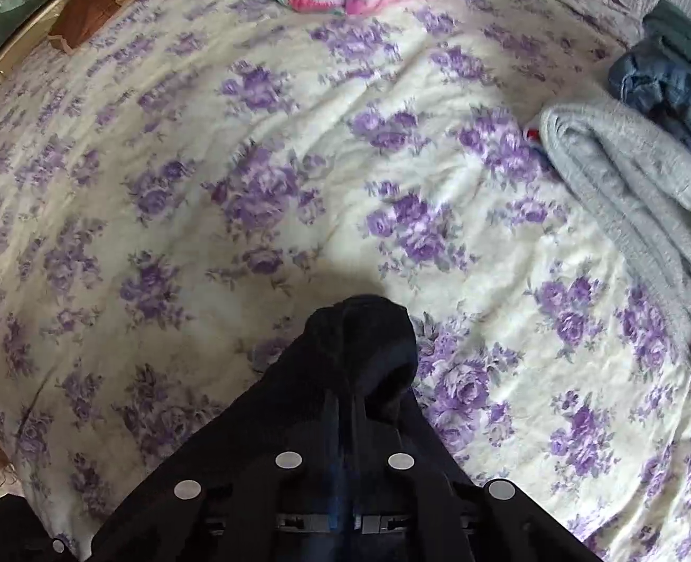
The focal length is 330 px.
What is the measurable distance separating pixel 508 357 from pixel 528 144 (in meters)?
0.147

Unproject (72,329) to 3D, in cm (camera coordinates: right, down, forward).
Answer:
(-18.9, 2.7, 16.3)

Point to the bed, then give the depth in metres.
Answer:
(248,177), 0.187 metres

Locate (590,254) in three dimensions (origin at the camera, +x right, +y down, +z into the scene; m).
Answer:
(0.154, -0.021, 0.162)

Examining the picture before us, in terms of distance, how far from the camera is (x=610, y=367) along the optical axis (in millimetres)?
142

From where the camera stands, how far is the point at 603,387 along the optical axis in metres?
0.139

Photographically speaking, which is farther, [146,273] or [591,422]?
[146,273]

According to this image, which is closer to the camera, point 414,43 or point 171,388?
point 171,388

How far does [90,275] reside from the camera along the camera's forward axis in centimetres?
17.3

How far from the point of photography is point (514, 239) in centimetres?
16.8

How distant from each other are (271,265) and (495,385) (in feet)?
0.440

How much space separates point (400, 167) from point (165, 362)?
0.176 meters

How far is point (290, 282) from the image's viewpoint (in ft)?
0.552

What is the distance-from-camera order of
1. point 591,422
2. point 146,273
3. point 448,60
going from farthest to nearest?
point 448,60
point 146,273
point 591,422

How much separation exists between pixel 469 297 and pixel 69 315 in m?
0.259

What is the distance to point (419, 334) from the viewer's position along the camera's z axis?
0.526 feet

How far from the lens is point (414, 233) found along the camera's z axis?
0.174 meters

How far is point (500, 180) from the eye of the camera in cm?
17.9
